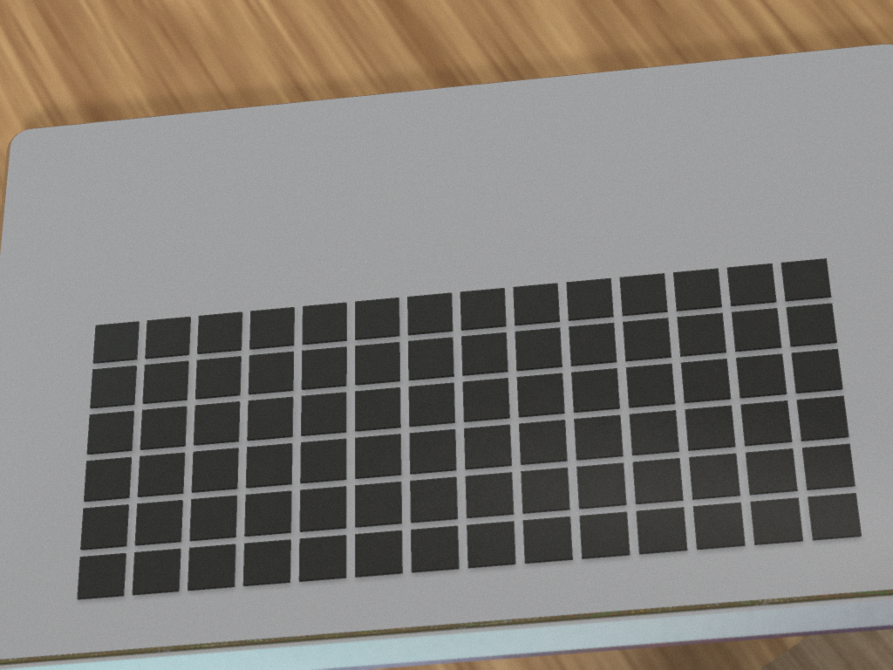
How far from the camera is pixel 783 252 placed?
0.896 m

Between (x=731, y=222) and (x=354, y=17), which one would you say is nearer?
(x=731, y=222)

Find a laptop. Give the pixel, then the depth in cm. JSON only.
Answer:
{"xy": [453, 372], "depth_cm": 88.5}

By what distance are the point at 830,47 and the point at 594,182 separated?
0.112 metres

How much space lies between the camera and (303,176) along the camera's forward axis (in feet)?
3.093

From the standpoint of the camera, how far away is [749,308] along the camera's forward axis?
885 mm

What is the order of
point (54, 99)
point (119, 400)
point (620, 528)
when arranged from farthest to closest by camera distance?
point (54, 99), point (119, 400), point (620, 528)

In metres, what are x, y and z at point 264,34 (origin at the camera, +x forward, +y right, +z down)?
(1.000, -0.072, -0.119)

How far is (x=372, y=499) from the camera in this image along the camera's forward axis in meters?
0.861

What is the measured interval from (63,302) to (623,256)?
0.205 meters

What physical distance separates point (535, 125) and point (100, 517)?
0.219 metres

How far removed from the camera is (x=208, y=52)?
999mm

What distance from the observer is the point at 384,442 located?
87.3 centimetres

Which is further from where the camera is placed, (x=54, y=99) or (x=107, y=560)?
(x=54, y=99)

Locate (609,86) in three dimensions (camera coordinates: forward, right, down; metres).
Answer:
(0.947, 0.061, -0.093)

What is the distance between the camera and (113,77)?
998 millimetres

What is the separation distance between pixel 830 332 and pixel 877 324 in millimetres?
17

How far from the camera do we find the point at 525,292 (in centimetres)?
90.0
